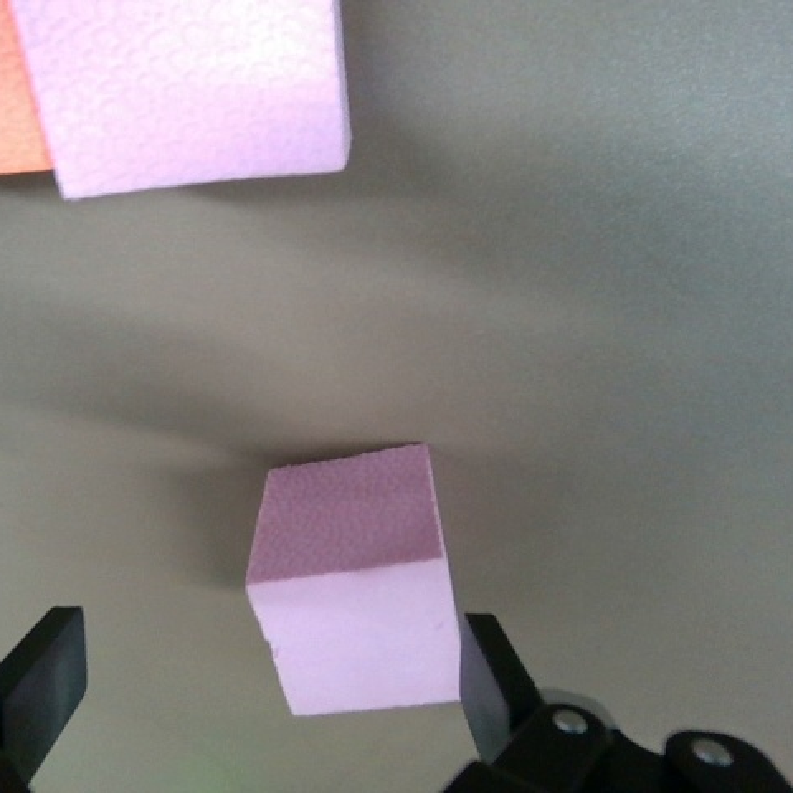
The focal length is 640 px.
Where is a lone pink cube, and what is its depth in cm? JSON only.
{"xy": [356, 600], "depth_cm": 18.8}
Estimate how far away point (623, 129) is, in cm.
17.9
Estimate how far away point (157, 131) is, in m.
0.12
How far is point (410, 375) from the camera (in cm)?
21.8
